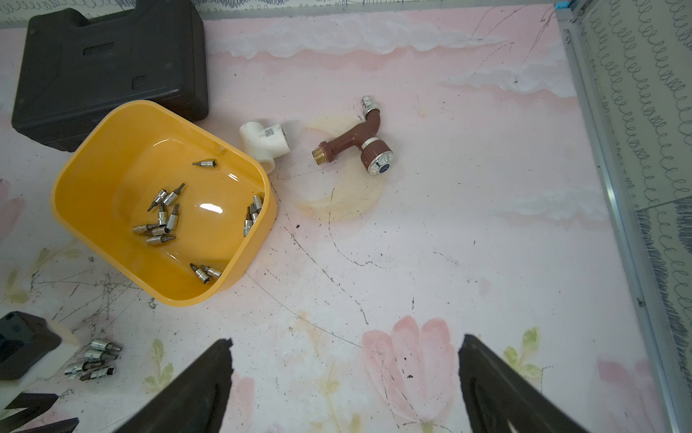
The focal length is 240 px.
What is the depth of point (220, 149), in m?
0.30
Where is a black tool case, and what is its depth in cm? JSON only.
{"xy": [108, 64], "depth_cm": 32.1}
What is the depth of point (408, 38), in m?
0.38
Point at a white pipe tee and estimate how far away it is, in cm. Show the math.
Pixel: (266, 144)
Endpoints: (246, 122), (281, 156)
Apparent span = √((281 − 246)² + (156 − 122)²) = 49 px
Physical span ≈ 6.1 cm
Depth = focal length × physical span ÷ apparent span = 240 × 6.1 ÷ 49 = 29.9 cm
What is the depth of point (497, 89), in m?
0.35
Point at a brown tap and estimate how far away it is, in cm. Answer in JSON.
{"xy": [356, 140], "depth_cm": 32.1}
